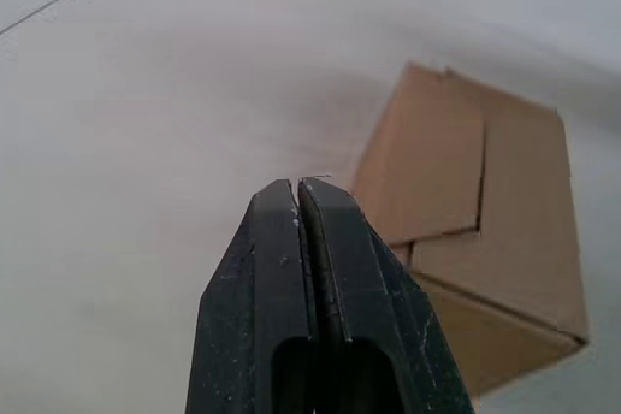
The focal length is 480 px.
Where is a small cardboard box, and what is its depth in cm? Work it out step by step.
Position in the image: (461, 184)
Edges: (405, 70), (572, 353)
Span in the image = √((572 - 405)² + (353 - 70)²) = 329 px
Actual span ≈ 11.8 cm
Distance = focal length · actual span / span in the image = 480 · 11.8 / 329 = 17.2 cm
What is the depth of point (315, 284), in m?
0.066
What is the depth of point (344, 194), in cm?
8.3
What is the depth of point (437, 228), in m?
0.143
